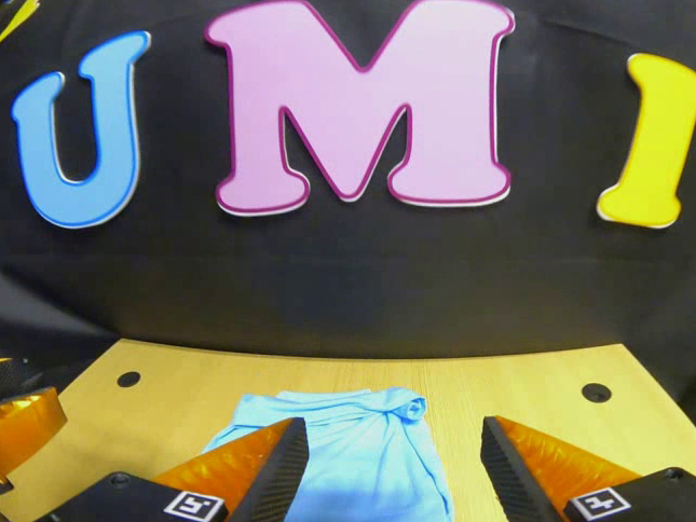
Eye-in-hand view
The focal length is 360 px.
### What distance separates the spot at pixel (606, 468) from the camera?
7.1 cm.

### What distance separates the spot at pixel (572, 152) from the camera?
34.5 cm.

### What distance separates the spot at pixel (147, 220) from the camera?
43.0 cm.

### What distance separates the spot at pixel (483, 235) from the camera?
41.4 cm.

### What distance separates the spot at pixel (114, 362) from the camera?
56.5 cm.

